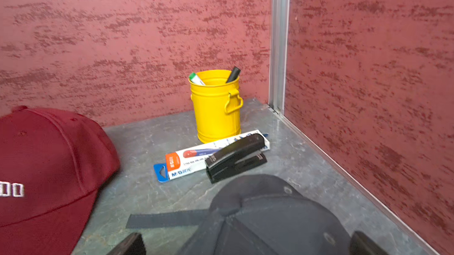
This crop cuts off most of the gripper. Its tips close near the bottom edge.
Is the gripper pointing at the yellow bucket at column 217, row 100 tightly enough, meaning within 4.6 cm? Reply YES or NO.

NO

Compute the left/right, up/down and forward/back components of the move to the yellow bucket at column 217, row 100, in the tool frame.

Left 5.2 cm / down 3.4 cm / forward 28.3 cm

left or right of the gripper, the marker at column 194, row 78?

Left

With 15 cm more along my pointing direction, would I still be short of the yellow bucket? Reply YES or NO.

YES

